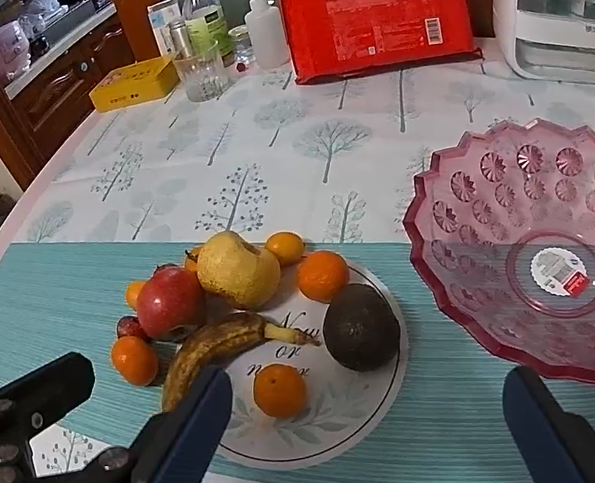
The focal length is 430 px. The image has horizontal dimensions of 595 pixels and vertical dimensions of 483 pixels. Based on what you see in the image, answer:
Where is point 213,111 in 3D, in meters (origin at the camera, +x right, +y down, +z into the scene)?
(-0.137, -0.204, 0.648)

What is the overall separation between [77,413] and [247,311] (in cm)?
20.1

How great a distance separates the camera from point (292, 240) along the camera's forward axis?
1.290ft

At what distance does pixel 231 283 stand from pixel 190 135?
1.164 feet

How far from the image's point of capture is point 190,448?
0.090m

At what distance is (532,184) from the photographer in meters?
0.367

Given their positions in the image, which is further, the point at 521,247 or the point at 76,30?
the point at 76,30

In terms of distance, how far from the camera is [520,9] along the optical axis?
45.5 cm

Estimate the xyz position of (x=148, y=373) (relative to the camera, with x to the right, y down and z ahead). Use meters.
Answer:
(-0.129, 0.109, 0.336)

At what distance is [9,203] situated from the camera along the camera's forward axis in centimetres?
140.2

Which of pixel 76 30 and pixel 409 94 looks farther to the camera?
pixel 76 30

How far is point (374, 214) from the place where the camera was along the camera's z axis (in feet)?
1.390

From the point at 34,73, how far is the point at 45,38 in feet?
0.651

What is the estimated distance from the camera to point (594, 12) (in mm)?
418

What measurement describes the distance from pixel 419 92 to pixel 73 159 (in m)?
0.589

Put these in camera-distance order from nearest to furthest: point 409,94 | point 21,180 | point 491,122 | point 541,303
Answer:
point 541,303
point 491,122
point 409,94
point 21,180

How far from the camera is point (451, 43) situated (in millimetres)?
572

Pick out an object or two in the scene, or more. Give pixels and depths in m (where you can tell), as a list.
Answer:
- round white mat (366, 425): 0.288 m
- brown banana (220, 341): 0.337 m
- empty pink glass bowl (565, 251)
- red apple (171, 303): 0.340 m
- dark avocado (363, 327): 0.290 m
- yellow pear (238, 268): 0.338 m
